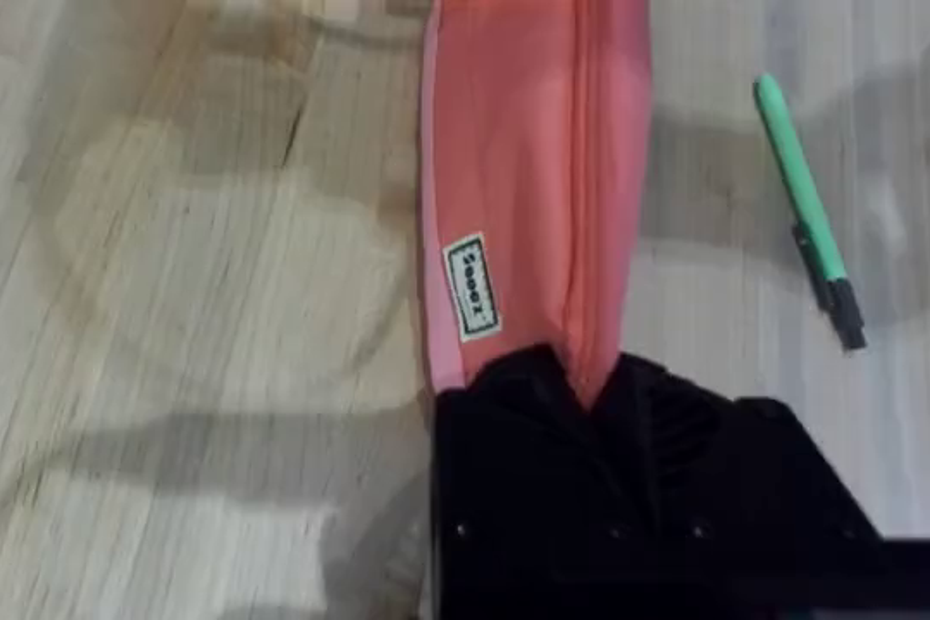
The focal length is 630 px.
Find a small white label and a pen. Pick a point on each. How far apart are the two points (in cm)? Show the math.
Small white label: pixel (467, 272), depth ~ 23.0 cm
Pen: pixel (815, 241), depth ~ 30.0 cm
Gap in the image plane ~ 17.3 cm
Depth gap = 30.0 - 23.0 = 7.0 cm
Distance = sqrt(gap in the image plane**2 + depth gap**2) = sqrt(17.3**2 + 7.0**2) = 18.7 cm
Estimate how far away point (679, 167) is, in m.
0.31
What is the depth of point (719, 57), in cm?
33.0
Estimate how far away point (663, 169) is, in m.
0.31
